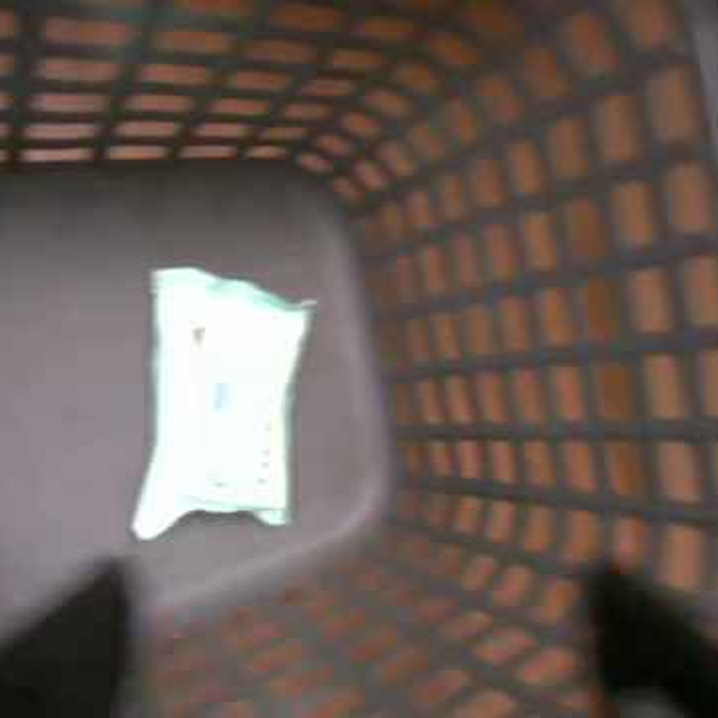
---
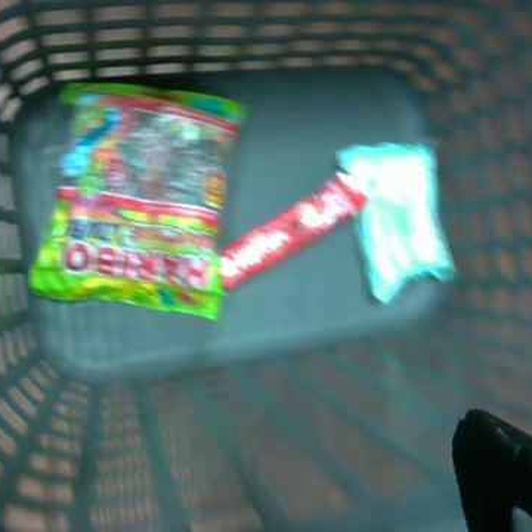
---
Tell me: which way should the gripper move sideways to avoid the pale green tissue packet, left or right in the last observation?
left
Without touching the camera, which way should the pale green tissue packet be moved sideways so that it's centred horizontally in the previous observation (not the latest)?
right
